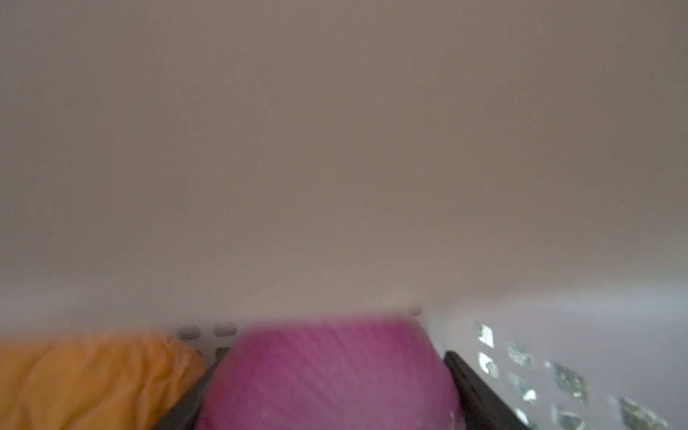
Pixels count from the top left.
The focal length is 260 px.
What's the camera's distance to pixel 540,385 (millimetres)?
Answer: 113 millimetres
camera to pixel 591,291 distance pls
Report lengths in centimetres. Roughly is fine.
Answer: 11 centimetres
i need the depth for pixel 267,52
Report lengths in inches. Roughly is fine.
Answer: 4 inches
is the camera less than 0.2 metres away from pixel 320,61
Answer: yep
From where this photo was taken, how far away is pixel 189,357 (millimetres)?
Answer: 98 millimetres
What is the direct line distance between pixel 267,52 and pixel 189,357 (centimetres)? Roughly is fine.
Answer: 12 centimetres
